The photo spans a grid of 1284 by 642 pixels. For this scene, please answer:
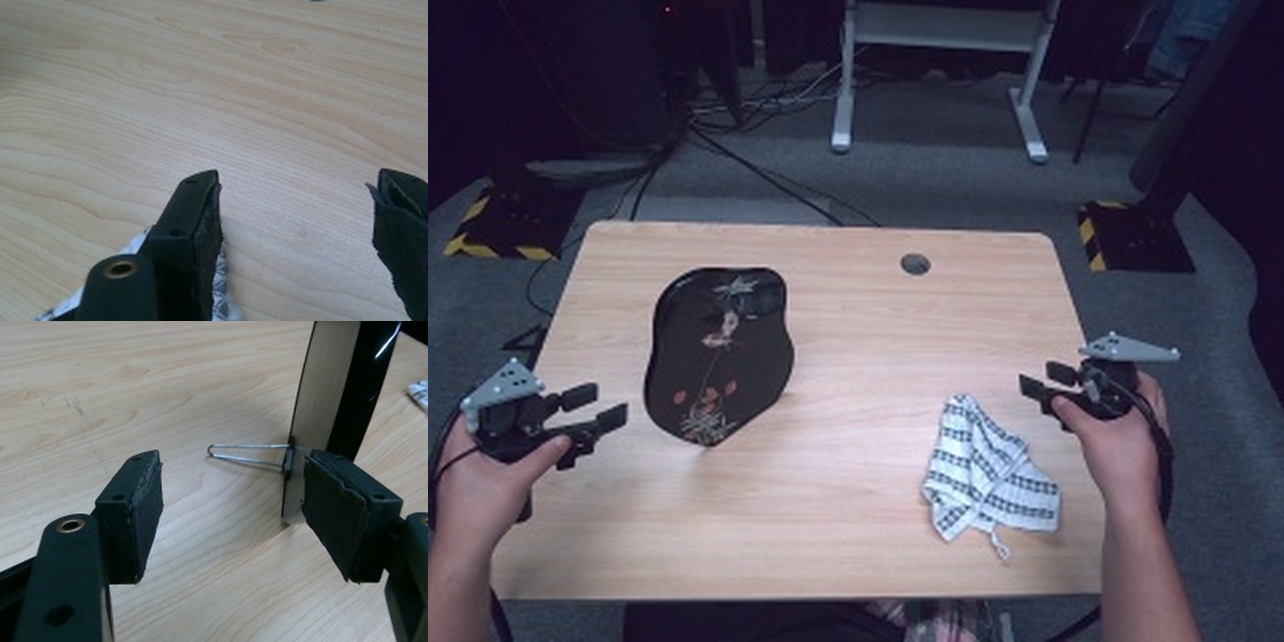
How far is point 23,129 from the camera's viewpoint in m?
0.307

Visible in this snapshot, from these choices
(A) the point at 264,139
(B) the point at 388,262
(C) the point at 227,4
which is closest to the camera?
(B) the point at 388,262

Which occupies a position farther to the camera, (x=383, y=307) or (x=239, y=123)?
(x=239, y=123)

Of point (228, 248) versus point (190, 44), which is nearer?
point (228, 248)

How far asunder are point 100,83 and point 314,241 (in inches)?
8.53

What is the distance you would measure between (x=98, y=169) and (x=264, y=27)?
184 mm

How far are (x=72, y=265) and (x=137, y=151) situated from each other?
0.277 ft

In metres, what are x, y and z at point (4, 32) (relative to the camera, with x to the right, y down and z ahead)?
(-0.199, -0.123, 0.400)

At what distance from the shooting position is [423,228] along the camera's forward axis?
71mm

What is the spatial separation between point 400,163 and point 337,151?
0.130 feet

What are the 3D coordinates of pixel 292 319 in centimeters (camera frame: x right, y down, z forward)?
(3.8, 7.9, 18.2)

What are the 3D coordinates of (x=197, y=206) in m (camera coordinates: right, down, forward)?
(-0.003, 0.010, 0.085)

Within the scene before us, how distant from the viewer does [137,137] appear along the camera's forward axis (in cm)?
27.9

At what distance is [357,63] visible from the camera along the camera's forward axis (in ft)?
0.932

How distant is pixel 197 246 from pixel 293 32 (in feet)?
0.939

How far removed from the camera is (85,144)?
285 millimetres

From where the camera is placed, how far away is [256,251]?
208 mm

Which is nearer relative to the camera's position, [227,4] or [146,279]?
[146,279]

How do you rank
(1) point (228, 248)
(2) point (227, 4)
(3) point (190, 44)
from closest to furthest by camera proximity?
1. (1) point (228, 248)
2. (3) point (190, 44)
3. (2) point (227, 4)

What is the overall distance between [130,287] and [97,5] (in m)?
0.392

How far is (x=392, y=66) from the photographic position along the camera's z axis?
0.907 feet

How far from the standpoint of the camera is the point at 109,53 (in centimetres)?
34.8

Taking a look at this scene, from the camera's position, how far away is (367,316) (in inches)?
6.88
